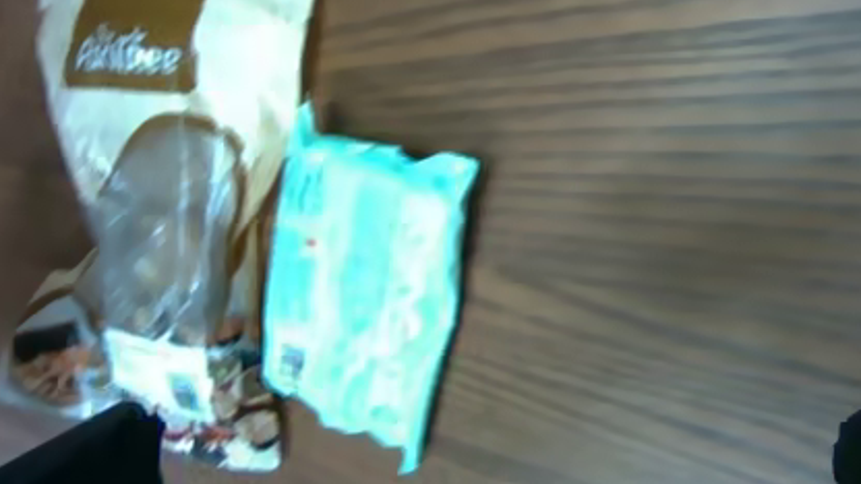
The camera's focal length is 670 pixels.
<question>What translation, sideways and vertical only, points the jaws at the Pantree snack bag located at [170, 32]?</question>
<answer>Left: 0.140 m and up: 0.020 m</answer>
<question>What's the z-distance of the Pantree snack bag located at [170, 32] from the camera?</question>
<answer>Roughly 0.268 m</answer>
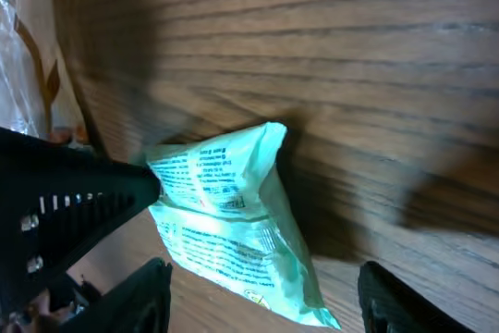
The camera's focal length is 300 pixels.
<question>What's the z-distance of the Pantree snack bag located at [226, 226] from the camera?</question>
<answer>Roughly 0.127 m</answer>
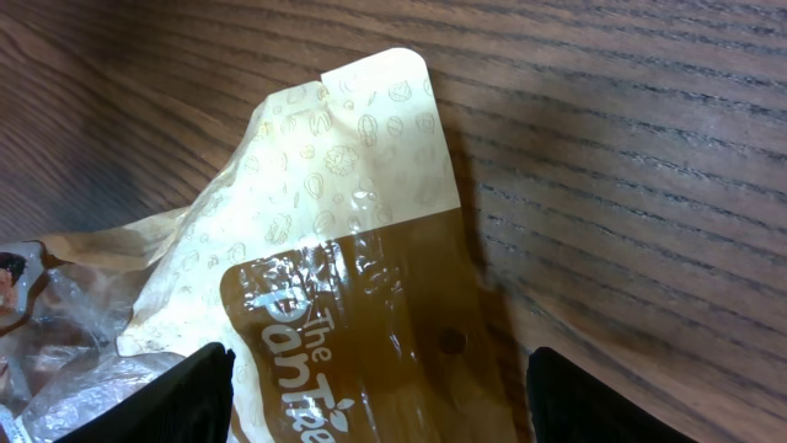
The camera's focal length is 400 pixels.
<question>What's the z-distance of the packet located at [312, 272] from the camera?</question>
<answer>Roughly 0.100 m</answer>
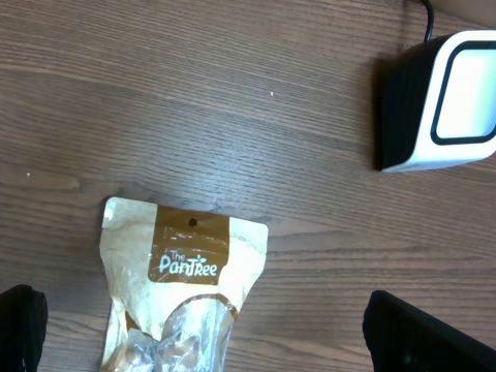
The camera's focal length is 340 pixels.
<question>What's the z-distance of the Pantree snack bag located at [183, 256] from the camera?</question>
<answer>Roughly 0.285 m</answer>
